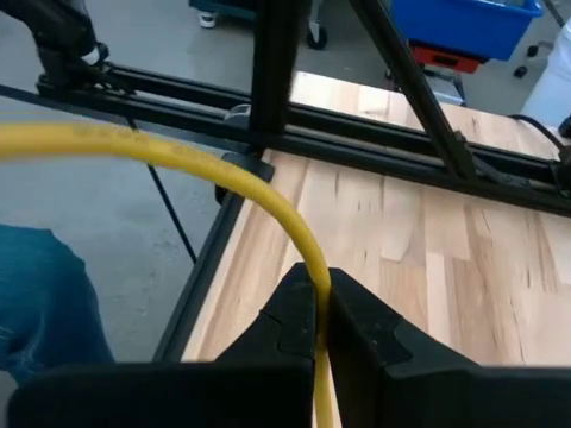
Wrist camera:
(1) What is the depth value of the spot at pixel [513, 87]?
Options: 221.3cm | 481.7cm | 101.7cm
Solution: 221.3cm
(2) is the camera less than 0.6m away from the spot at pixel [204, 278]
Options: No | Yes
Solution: Yes
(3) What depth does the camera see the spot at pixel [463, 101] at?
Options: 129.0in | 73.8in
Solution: 73.8in
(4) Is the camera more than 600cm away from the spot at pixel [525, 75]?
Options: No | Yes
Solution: No
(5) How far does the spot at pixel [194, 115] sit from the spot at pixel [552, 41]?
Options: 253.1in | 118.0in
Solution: 118.0in
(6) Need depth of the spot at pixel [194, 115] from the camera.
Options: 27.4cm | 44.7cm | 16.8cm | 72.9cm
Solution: 44.7cm
